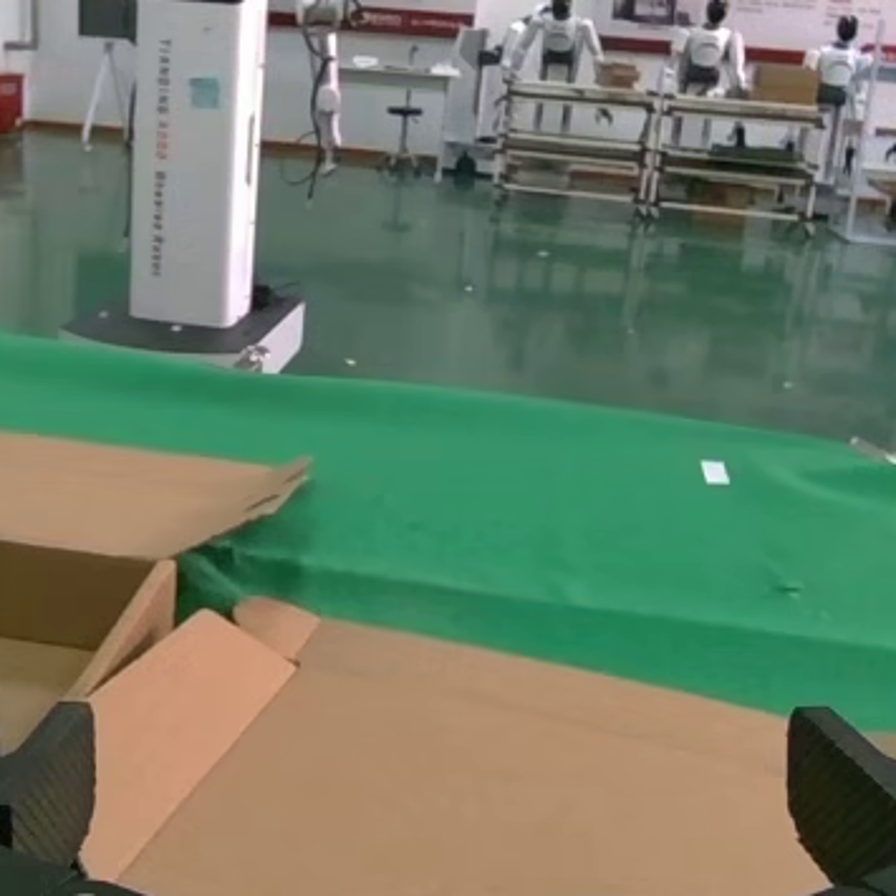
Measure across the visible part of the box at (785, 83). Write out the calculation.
Physical size ≈ 38.8 cm
Endpoints: (754, 81), (817, 86)
Size in pixels = √((817 - 754)² + (86 - 81)²) = 63 px
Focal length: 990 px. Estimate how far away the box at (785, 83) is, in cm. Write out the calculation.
Distance from the camera = focal length × physical size / size in pixels = 990 × 38.8 / 63 = 609.7 cm
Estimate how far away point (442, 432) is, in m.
0.738
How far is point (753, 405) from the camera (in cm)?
324.8
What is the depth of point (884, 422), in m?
3.180
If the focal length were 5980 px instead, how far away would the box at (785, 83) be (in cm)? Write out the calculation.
Distance from the camera = focal length × physical size / size in pixels = 5980 × 38.8 / 63 = 3682.9 cm
